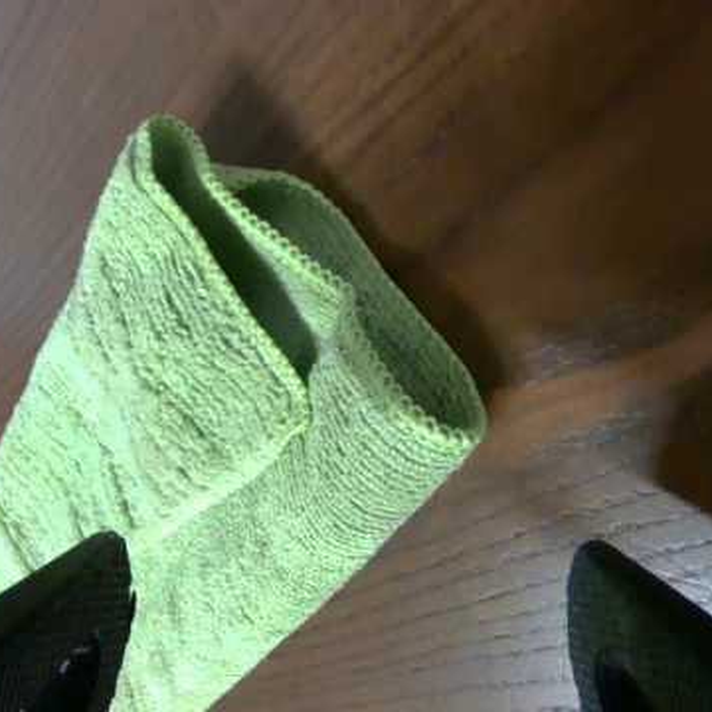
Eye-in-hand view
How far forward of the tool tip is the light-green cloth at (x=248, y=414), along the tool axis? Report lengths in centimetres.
Approx. 5.8 centimetres.

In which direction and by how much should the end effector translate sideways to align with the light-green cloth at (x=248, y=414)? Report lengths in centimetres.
Left: 2.3 centimetres.

